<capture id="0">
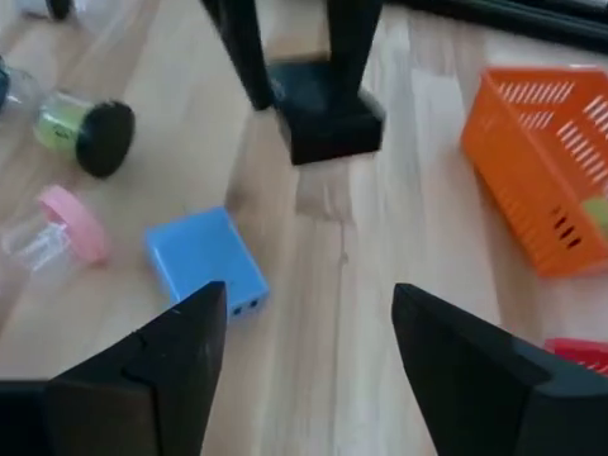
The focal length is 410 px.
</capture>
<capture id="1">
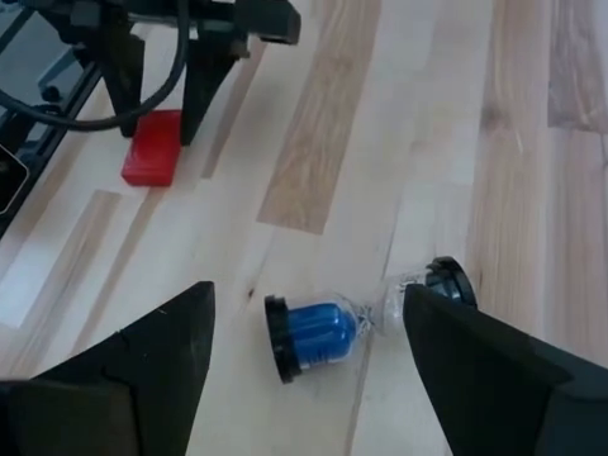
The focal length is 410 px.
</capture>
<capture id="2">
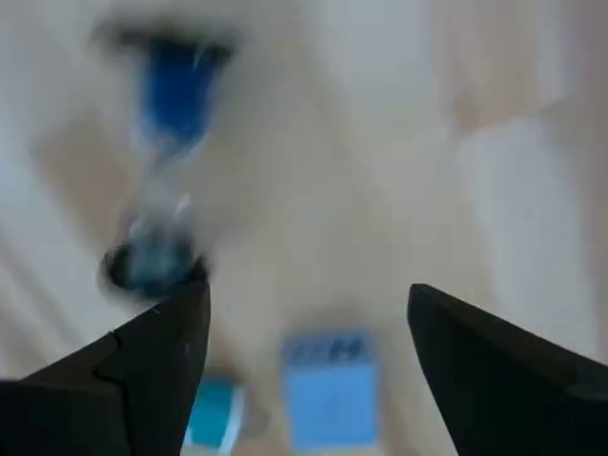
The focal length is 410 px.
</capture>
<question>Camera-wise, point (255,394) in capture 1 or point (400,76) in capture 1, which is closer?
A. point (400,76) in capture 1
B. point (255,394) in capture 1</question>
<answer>B</answer>
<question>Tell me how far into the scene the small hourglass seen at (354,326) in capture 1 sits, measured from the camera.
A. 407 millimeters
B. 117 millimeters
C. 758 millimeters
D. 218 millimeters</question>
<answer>D</answer>
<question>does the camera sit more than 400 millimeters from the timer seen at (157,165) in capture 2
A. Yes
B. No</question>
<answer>B</answer>
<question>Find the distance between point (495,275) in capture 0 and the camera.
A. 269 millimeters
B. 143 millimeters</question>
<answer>A</answer>
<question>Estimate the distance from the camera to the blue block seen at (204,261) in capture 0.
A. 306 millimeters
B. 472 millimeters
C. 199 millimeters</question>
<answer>C</answer>
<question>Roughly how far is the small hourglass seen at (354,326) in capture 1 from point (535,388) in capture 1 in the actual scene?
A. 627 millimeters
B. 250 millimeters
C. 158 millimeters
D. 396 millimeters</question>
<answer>C</answer>
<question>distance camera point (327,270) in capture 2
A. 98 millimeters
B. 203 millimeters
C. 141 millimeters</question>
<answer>B</answer>
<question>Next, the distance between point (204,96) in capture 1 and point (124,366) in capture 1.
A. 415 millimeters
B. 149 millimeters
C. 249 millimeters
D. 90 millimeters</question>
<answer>C</answer>
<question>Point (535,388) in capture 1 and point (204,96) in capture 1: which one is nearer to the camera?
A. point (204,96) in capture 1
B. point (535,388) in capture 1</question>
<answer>B</answer>
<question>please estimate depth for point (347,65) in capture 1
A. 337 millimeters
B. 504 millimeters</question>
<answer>A</answer>
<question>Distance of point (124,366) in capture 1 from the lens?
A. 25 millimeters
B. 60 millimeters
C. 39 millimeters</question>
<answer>B</answer>
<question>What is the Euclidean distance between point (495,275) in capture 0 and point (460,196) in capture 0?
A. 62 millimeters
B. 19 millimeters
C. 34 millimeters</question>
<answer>A</answer>
